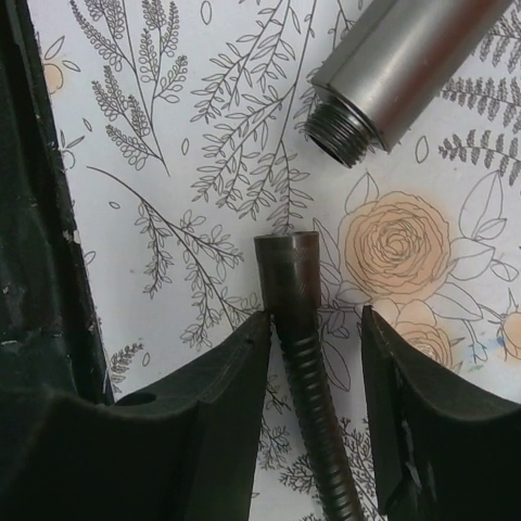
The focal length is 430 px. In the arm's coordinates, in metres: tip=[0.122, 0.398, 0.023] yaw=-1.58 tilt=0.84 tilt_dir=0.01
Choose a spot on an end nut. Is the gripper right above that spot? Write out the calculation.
End nut: at (287, 266)
Where the gripper would land: (315, 320)
Error right in the image ≈ -0.009 m
Error up in the image ≈ 0.019 m
Image right, in the arm's axes = (cos(yaw), sin(yaw)) = (cos(-1.58), sin(-1.58)) = (-0.009, -1.000)
Image up, in the arm's axes = (-sin(yaw), cos(yaw)) = (1.000, -0.009)
Move = error right × image right + error up × image up = -0.009 × (-0.009, -1.000) + 0.019 × (1.000, -0.009) = (0.019, 0.009) m
Goal = tip + move = (0.122, 0.398) + (0.019, 0.009) = (0.141, 0.407) m
Distance to move = √(0.019² + 0.009²) = 0.021 m
Lined up (within 0.02 m)? 0.021 ≥ 0.02, so no
